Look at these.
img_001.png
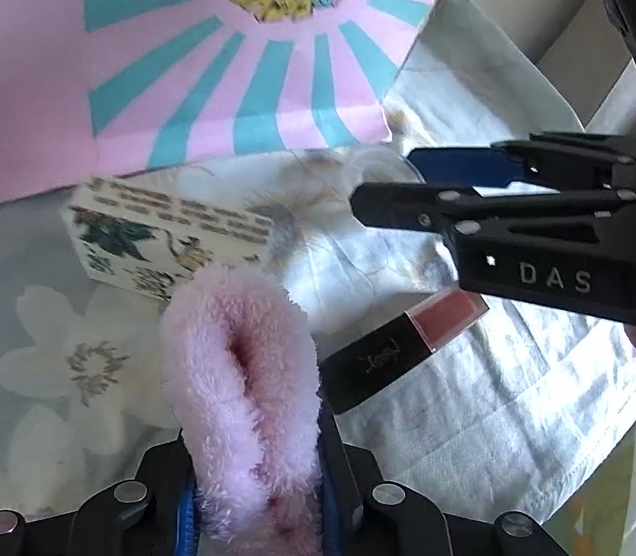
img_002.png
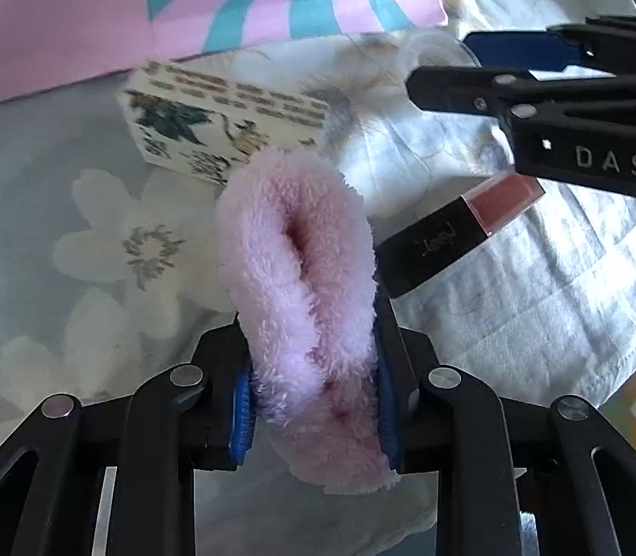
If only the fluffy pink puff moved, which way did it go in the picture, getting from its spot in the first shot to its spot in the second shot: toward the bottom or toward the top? toward the top
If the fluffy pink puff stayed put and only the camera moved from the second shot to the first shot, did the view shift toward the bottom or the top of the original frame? the top
